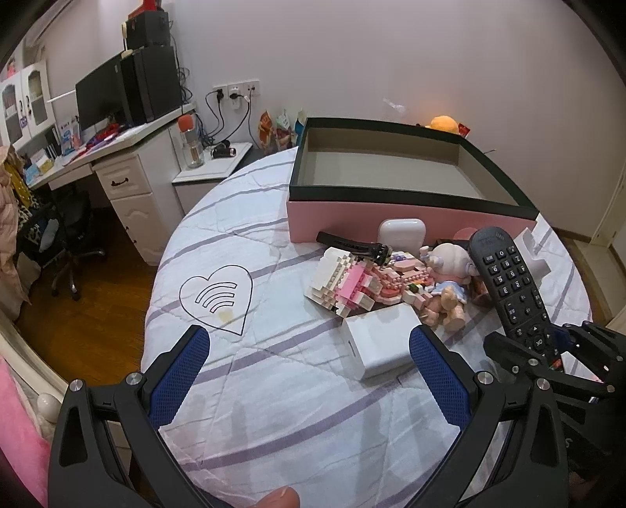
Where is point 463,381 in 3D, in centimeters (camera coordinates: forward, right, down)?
(6.3, 5.5, 4.3)

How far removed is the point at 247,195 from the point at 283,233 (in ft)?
0.292

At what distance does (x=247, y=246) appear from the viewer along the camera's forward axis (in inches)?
8.69

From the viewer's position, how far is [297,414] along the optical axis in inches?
4.77

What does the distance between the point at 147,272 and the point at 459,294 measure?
1445mm

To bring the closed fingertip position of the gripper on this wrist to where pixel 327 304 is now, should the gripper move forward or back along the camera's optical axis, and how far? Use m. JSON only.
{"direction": "forward", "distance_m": 0.037}

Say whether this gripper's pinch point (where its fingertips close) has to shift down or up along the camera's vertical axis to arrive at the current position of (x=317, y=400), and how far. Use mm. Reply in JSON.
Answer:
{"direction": "down", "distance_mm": 52}

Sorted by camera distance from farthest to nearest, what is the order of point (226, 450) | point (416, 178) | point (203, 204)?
point (416, 178), point (203, 204), point (226, 450)

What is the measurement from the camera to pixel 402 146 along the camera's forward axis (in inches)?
14.16

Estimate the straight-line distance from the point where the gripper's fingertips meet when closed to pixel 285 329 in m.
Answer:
0.039

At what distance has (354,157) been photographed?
35.3 cm

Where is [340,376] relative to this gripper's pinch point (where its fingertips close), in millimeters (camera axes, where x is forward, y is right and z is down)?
(8, 22, 40)

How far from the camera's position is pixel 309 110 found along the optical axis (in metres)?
1.031

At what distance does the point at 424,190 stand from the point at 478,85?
46.56 inches

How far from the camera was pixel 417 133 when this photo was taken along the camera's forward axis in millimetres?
342

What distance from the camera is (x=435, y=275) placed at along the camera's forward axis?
174mm

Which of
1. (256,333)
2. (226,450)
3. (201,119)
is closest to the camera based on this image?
(226,450)

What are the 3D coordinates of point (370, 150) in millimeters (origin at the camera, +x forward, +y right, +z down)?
(371, 107, -181)

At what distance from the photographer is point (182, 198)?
3.314ft

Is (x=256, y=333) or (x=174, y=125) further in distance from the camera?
(x=174, y=125)

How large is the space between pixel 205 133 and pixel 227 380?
1.352m

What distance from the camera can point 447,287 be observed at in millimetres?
140

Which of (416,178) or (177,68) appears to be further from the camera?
(177,68)

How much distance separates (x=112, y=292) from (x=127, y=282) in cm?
12.8

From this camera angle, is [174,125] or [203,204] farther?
[174,125]

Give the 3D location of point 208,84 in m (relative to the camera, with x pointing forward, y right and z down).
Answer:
(0.938, -0.512, -0.898)

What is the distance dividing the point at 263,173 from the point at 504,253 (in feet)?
0.994
